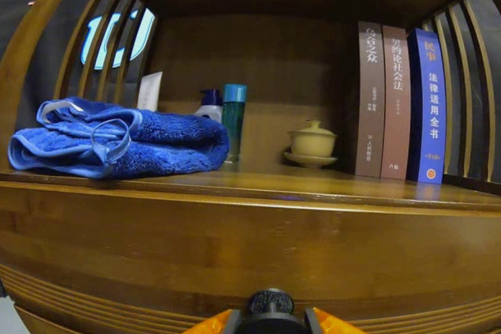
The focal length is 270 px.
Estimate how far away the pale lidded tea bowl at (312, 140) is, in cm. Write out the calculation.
Real span ≈ 6.9 cm
Edge pixels: (290, 136), (333, 152)
Span in pixels = sqrt((333 - 290)^2 + (152 - 136)^2) = 46 px
Depth = focal length * real span / span in pixels = 270 * 6.9 / 46 = 40.5 cm
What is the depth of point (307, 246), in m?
0.148
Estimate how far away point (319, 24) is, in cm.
42.1
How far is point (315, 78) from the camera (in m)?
0.446
